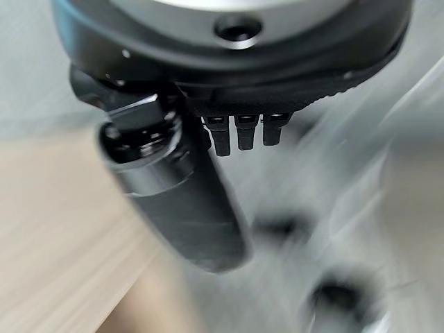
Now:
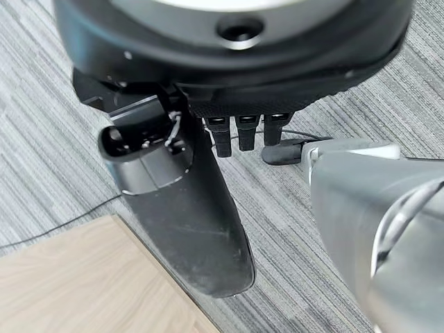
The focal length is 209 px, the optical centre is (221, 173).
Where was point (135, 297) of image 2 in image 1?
[66, 268]
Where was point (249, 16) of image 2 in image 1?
on the gripper
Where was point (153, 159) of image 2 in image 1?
moved
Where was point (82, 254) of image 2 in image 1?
[16, 217]
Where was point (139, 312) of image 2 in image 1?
[67, 283]
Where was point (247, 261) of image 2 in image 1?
on the gripper
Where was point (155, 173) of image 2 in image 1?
moved
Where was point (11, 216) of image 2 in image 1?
out of view
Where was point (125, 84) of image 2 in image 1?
on the gripper
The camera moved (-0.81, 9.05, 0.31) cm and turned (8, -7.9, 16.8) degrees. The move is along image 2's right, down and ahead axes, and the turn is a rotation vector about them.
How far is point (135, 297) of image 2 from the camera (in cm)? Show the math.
In image 1: (66, 268)
Lens distortion: small
Corrected for the turn = (66, 268) rotated by (-8, 7.9, -16.8) degrees = (132, 334)
Disparity in y = 334 - 297 = 37 px
Pixels from centre = 334 - 173 = 161 px
Depth = (focal length * move down - pixels from centre * move ahead) / disparity = (209 * 9.05 - 161 * 0.31) / 37 = (1891.45 - 49.91) / 37 = 1841.54 / 37 = 49.8 cm
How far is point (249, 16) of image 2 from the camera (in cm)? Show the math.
In image 1: it moves with the camera, so can't triangulate
Depth by eye: about 3.9 cm
